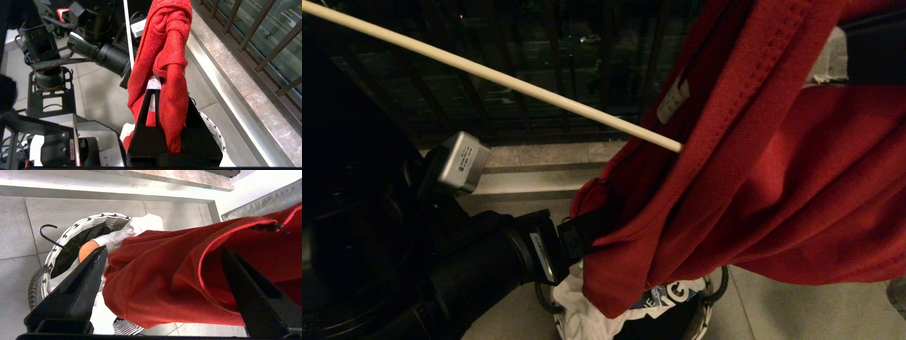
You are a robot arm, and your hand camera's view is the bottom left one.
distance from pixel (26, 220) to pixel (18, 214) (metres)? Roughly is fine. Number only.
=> 0.03
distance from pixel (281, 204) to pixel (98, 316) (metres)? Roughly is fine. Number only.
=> 0.75
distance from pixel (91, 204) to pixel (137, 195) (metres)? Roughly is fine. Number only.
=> 0.27
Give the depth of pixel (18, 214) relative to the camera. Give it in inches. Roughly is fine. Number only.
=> 24
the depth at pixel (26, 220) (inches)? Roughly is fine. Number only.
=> 24
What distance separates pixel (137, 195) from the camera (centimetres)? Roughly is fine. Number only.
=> 90
